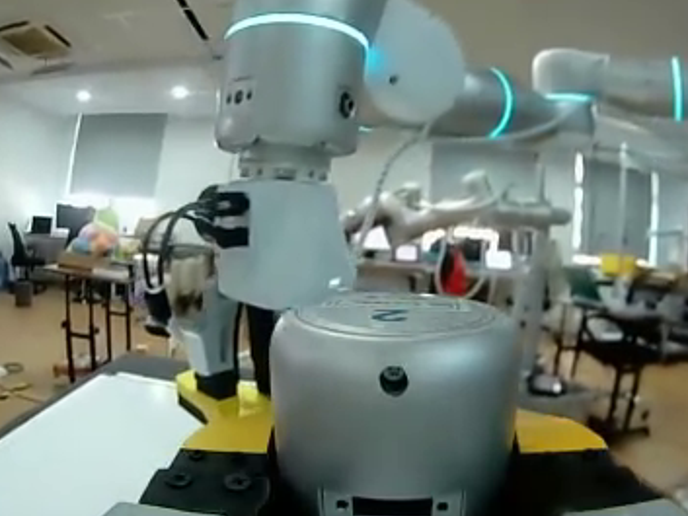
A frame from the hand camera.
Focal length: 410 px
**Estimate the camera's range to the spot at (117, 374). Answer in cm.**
About 53.2 centimeters from the camera.

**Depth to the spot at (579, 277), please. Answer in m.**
2.194 meters or so.

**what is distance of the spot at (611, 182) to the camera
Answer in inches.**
The camera is 170.5 inches from the spot at (611, 182).

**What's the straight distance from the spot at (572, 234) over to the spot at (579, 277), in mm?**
About 2912 millimeters.

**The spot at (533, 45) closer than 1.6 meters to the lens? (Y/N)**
N

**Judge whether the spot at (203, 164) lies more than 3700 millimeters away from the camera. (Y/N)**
Y

